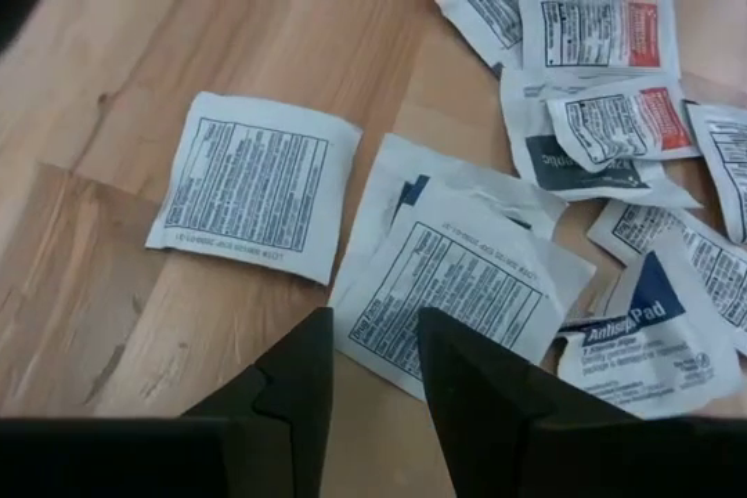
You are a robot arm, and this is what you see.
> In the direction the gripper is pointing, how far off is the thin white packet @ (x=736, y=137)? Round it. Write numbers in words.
six centimetres
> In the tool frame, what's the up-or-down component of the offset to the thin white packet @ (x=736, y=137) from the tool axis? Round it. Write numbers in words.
up: four centimetres
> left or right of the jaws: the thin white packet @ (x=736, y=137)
right
